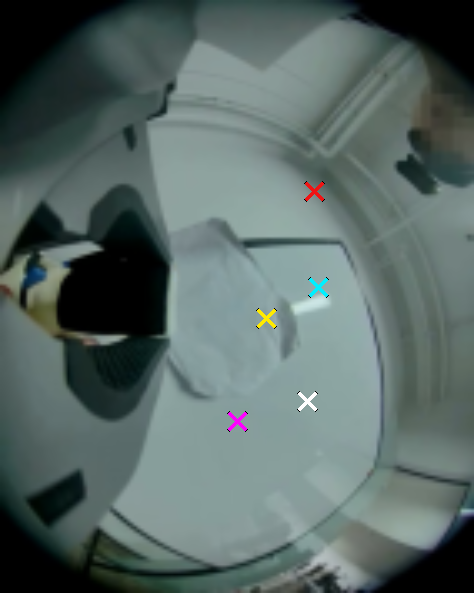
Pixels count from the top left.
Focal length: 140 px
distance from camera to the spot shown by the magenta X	0.188 m
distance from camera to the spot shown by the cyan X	0.324 m
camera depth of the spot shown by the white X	0.236 m
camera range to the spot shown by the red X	1.304 m
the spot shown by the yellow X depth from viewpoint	0.237 m
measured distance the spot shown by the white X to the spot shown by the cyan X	0.265 m
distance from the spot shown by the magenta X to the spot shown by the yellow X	0.183 m
